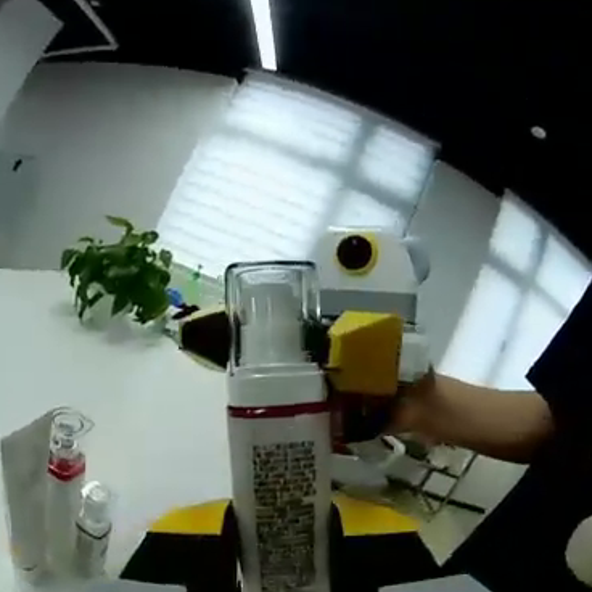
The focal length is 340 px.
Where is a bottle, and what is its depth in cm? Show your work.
Pixel: (280, 444)
Opposite edges: (231, 447), (330, 445)
Apparent size = sqrt((330 - 231)^2 + (447 - 445)^2) = 99 px
Actual size: about 2.9 cm
Depth = focal length * actual size / apparent size = 340 * 2.9 / 99 = 10.0 cm
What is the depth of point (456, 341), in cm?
243.2
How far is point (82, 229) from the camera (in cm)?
231.9
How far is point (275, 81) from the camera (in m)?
2.148
